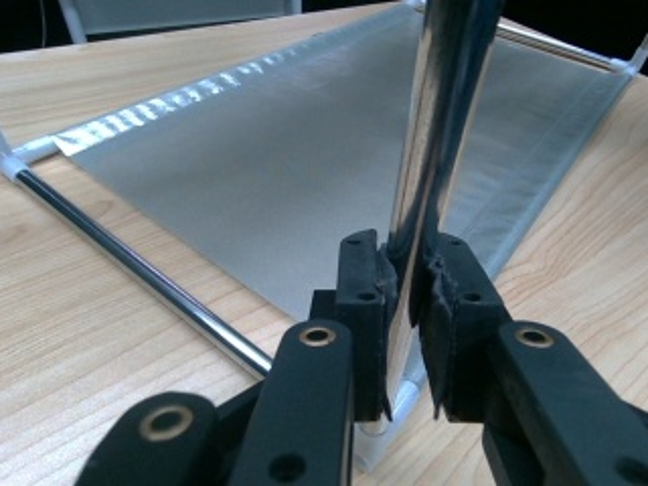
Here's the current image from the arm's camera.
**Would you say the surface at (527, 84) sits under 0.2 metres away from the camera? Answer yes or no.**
No

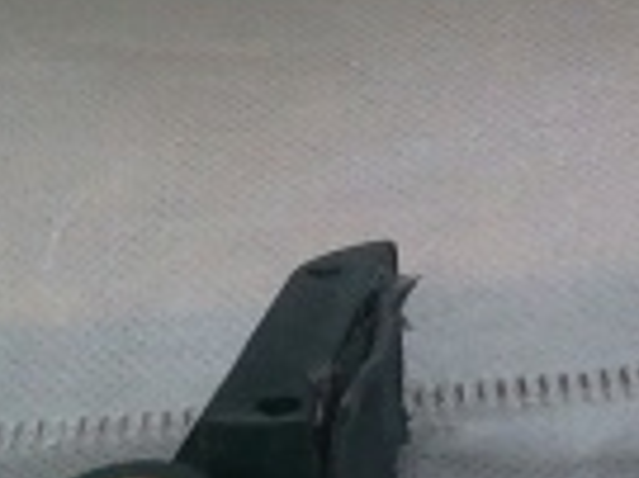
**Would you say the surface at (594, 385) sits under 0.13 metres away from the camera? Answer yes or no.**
Yes

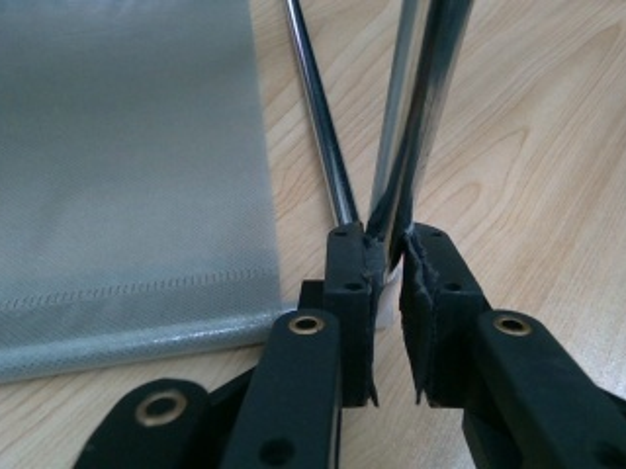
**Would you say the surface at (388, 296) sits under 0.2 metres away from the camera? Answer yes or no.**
Yes

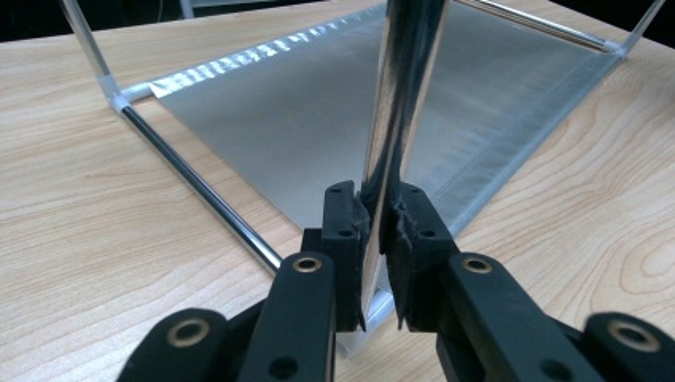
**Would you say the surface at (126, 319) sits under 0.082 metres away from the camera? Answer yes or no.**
No

